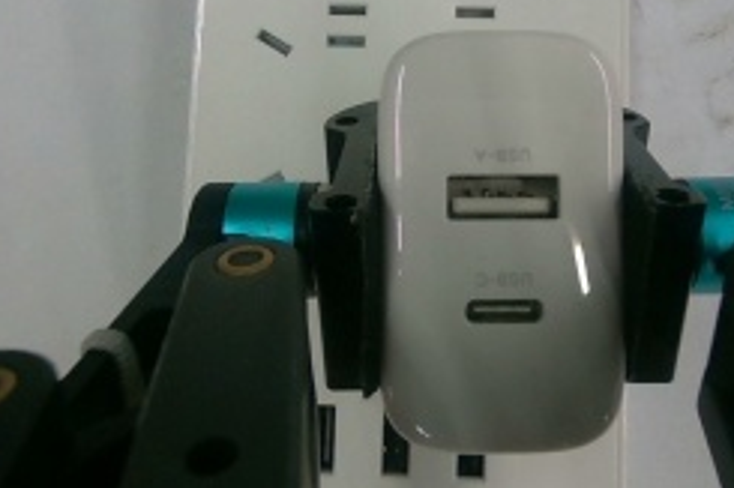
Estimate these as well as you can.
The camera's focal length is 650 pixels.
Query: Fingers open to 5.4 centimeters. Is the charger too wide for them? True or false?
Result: False.
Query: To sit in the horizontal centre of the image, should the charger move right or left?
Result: left
